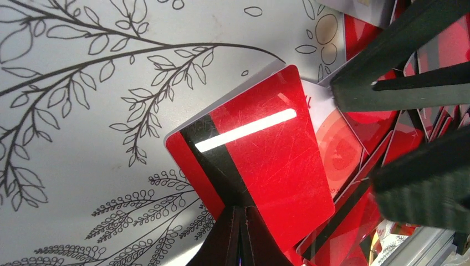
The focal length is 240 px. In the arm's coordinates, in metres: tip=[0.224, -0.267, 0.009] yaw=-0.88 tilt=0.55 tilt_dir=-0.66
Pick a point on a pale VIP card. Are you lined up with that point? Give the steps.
Pale VIP card: at (340, 146)
Where the gripper would land: (236, 214)
Gap right in the picture ≈ 0.057 m
Gap up in the picture ≈ 0.019 m
Picture right, in the arm's axes = (cos(yaw), sin(yaw)) = (cos(-0.88), sin(-0.88)) = (0.637, -0.771)
Picture up, in the arm's axes = (-sin(yaw), cos(yaw)) = (0.771, 0.637)
Move = gap right * picture right + gap up * picture up = 0.057 * (0.637, -0.771) + 0.019 * (0.771, 0.637) = (0.051, -0.032) m
Goal = tip + move = (0.224, -0.267) + (0.051, -0.032) = (0.275, -0.299) m
Length of the move = sqrt(0.051^2 + (-0.032)^2) = 0.060 m
Lined up (within 0.02 m)? 0.060 >= 0.02, so no
